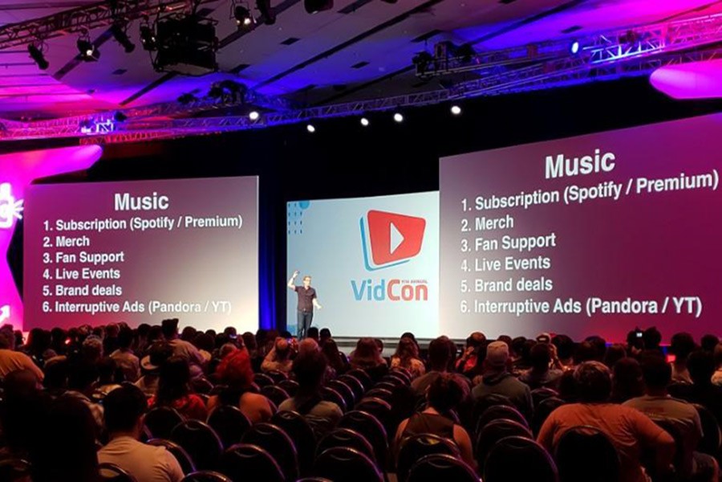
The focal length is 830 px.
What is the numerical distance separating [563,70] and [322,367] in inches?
351

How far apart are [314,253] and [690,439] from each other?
1384cm

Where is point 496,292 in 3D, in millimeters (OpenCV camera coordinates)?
(2348, 885, 14438)

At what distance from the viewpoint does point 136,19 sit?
12.8 metres

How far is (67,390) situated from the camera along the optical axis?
17.5 feet

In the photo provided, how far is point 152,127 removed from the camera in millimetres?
17578

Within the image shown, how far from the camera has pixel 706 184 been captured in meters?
11.5

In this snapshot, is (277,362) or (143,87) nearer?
(277,362)

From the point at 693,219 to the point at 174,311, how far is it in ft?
35.4

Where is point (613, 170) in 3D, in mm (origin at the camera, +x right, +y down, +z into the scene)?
(3862, -1075, 12727)

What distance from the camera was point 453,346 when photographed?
26.3ft

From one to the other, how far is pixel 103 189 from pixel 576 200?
1045 cm

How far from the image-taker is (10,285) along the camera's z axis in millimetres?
18875

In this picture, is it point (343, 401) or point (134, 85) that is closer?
point (343, 401)

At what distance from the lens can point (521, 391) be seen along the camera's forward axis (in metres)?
5.81

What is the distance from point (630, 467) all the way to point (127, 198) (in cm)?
1570

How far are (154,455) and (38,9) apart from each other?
10.5 m

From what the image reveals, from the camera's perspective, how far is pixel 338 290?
17.7 meters

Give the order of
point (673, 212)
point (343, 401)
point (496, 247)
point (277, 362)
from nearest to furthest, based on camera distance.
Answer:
point (343, 401)
point (277, 362)
point (673, 212)
point (496, 247)

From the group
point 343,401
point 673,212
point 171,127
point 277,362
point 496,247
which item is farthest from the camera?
point 171,127

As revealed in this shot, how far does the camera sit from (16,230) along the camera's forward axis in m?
19.1

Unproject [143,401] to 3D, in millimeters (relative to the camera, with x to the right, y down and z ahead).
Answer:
(-982, 724, 3762)
